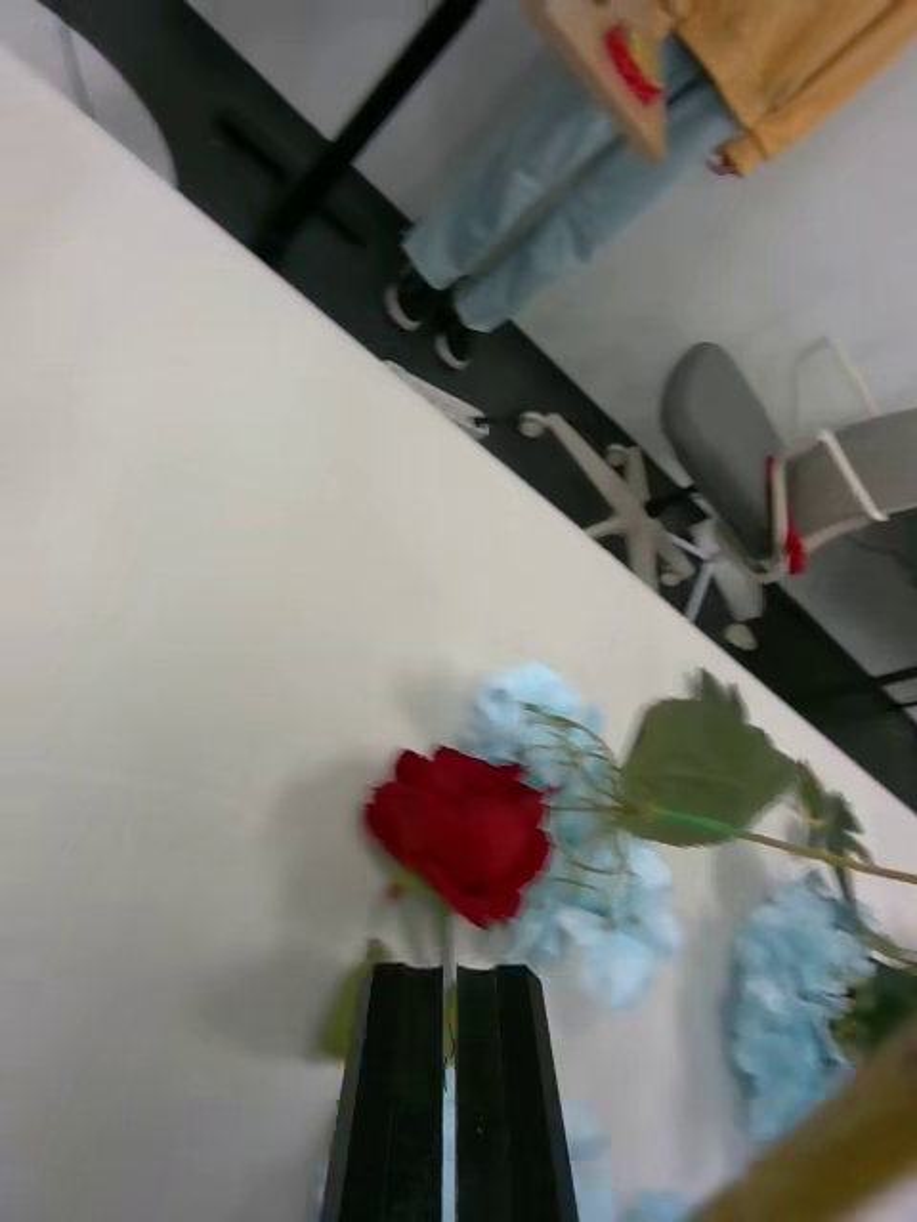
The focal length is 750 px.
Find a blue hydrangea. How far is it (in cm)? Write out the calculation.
Location: (797, 961)
Edges: (729, 1001), (839, 1014)
Apparent span = √((839 - 729)² + (1014 - 1001)²) = 111 px
Real span ≈ 7.1 cm
Distance from the camera = focal length · real span / apparent span = 750 · 7.1 / 111 = 48.0 cm
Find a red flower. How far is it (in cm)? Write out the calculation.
Location: (478, 837)
Edges: (396, 771), (535, 875)
Apparent span = √((535 - 396)² + (875 - 771)²) = 174 px
Real span ≈ 7.5 cm
Distance from the camera = focal length · real span / apparent span = 750 · 7.5 / 174 = 32.3 cm
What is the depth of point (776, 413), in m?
2.206
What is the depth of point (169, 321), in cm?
36.7
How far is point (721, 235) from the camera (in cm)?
184.3
